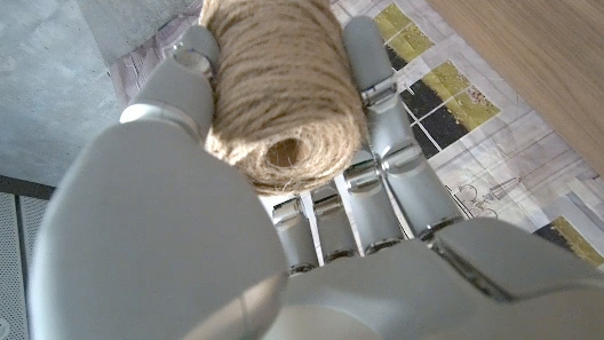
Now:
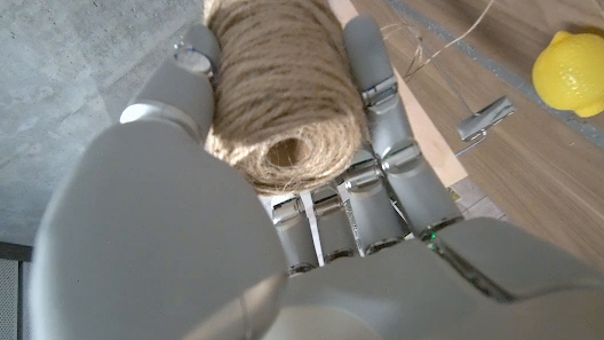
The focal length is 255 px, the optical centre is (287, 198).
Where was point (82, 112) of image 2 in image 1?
[56, 20]
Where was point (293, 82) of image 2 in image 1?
moved
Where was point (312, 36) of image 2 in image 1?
moved
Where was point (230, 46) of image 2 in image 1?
moved
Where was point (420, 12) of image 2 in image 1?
out of view
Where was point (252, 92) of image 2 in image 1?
moved
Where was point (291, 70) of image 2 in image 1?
moved
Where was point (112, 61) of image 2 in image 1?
out of view
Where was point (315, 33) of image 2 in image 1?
moved
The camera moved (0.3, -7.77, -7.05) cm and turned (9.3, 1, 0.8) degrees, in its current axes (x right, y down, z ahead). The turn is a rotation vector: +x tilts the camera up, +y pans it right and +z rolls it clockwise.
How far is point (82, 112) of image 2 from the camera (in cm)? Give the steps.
Match in image 1: (56, 20)
Lens distortion: small, but non-square pixels can throw off triangulation
Depth by eye ≈ 89.7 cm
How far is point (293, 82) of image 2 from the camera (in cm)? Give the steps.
Match in image 1: it moved, so can't triangulate
Depth by eye ≈ 8.7 cm
